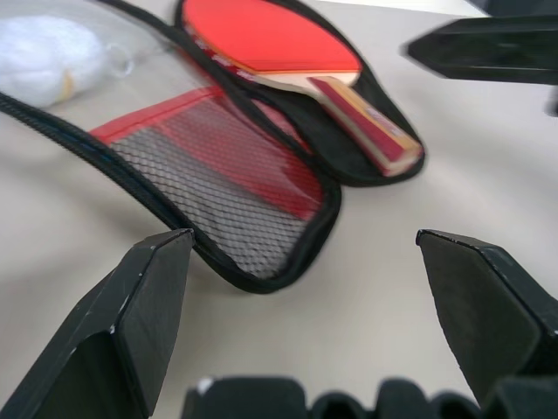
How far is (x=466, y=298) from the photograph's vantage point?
0.256 feet

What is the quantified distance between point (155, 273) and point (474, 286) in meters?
0.069

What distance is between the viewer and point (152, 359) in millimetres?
69

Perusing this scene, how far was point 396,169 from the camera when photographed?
0.771ft

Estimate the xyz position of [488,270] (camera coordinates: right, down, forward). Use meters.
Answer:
(0.044, 0.013, 0.071)

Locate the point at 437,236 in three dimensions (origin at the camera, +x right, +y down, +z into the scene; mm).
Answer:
(44, 8, 96)

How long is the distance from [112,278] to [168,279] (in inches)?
0.58

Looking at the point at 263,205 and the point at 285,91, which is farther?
the point at 285,91

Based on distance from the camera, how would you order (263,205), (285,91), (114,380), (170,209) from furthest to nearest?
(285,91), (263,205), (170,209), (114,380)

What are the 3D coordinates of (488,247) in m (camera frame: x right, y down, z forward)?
(0.047, 0.008, 0.077)

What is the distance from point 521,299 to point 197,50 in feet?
0.767

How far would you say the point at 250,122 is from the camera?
0.712 ft

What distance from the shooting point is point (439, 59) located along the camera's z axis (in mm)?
173

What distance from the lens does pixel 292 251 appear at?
0.548ft

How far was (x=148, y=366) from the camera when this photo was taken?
0.068m

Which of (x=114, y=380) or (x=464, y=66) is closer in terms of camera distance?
(x=114, y=380)

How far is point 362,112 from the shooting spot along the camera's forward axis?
0.782 feet

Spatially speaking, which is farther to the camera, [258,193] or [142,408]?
[258,193]

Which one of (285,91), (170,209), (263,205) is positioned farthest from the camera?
(285,91)

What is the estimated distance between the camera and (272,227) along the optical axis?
171 mm

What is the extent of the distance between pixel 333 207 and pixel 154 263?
14.5 cm

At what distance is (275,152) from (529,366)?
0.552ft

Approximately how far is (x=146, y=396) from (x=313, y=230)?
0.418 feet
